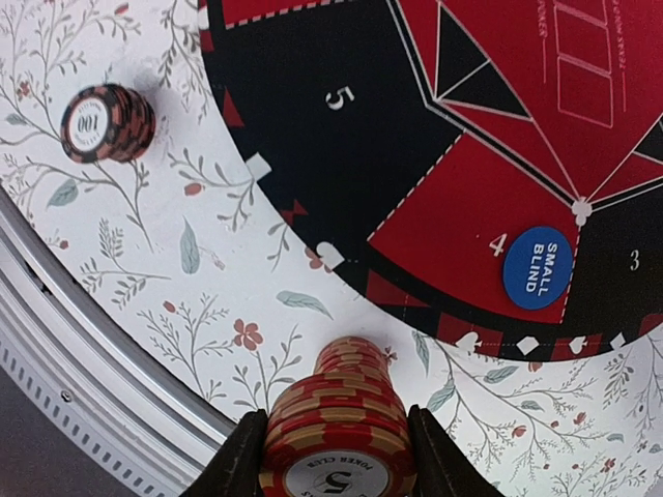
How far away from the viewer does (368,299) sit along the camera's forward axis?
185 mm

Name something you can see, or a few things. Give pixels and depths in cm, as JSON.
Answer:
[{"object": "blue button", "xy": [539, 267], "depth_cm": 17.7}]

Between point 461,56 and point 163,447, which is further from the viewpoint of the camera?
point 163,447

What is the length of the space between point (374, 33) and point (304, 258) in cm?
12.5

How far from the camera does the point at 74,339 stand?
0.638ft

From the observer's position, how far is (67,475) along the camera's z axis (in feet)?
0.720

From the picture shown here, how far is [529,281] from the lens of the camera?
179 millimetres

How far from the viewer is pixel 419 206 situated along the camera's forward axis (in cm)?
17.6

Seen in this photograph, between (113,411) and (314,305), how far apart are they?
0.174m

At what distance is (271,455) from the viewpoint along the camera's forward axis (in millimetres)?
73

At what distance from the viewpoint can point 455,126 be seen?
0.169 metres

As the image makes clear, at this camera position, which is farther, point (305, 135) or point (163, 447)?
point (163, 447)

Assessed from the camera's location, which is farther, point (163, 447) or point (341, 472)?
point (163, 447)

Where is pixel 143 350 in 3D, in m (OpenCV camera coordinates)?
(-0.121, 0.066, 0.196)

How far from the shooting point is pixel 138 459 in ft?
0.687

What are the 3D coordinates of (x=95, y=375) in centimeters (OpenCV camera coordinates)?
(-16.7, 9.0, 19.9)

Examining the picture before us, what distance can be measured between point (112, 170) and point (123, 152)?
0.094 feet

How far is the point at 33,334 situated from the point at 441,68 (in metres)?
0.327
